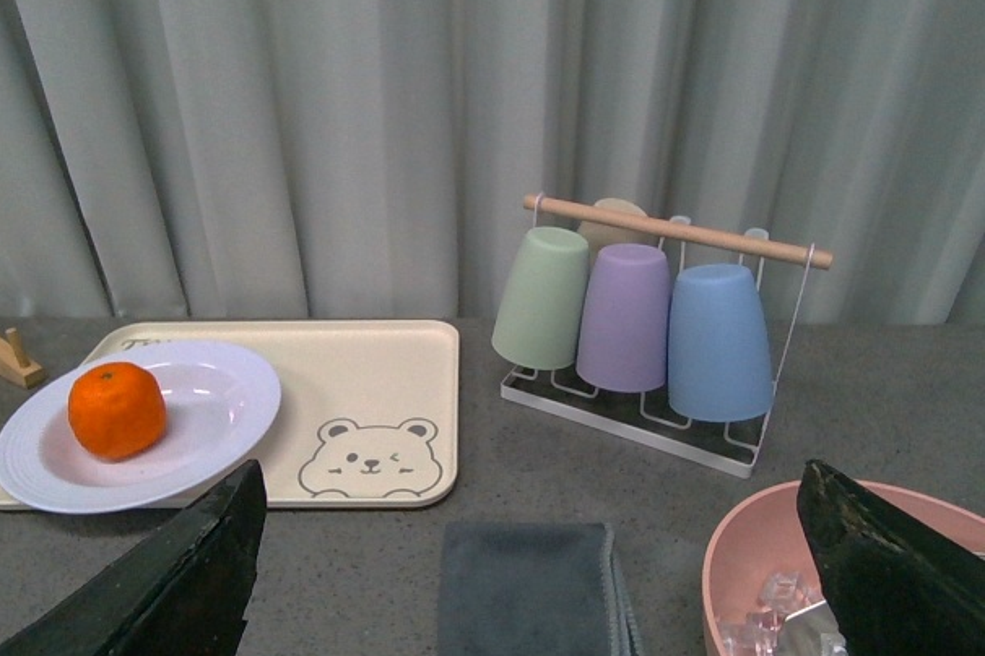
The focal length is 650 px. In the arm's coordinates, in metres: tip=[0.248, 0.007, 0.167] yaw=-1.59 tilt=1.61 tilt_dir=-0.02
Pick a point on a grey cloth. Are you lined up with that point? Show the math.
Grey cloth: pixel (532, 606)
Where the gripper would land if lowered straight down: below the image
Gap right in the image ≈ 0.027 m
Gap up in the image ≈ 0.203 m
Image right, in the arm's axes = (cos(yaw), sin(yaw)) = (cos(-1.59), sin(-1.59)) = (-0.019, -1.000)
Image up, in the arm's axes = (-sin(yaw), cos(yaw)) = (1.000, -0.019)
Move = gap right · image right + gap up · image up = 0.027 · (-0.019, -1.000) + 0.203 · (1.000, -0.019) = (0.202, -0.031) m
New position = tip + move = (0.248, 0.007) + (0.202, -0.031) = (0.450, -0.024) m
Distance to move = √(0.202² + (-0.031)²) = 0.204 m
Lined up (within 0.02 m)? 0.204 ≥ 0.02, so no
